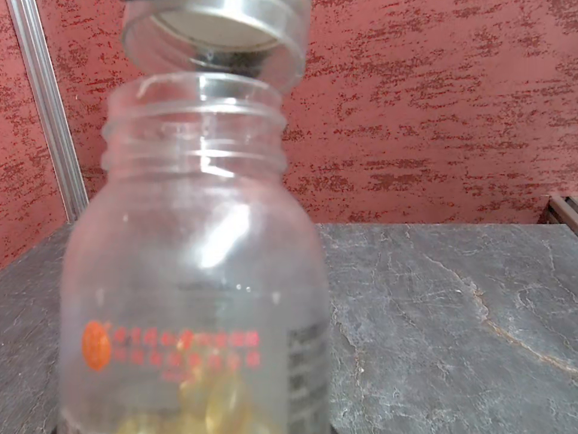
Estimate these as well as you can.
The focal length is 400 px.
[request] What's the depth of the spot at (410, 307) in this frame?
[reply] About 16.3 inches.
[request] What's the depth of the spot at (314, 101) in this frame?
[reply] About 23.2 inches.
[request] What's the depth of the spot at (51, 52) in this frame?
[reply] About 24.1 inches.
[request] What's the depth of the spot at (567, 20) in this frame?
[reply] About 20.5 inches.
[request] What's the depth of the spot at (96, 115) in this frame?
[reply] About 25.4 inches.
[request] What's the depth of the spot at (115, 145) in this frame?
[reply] About 2.5 inches.
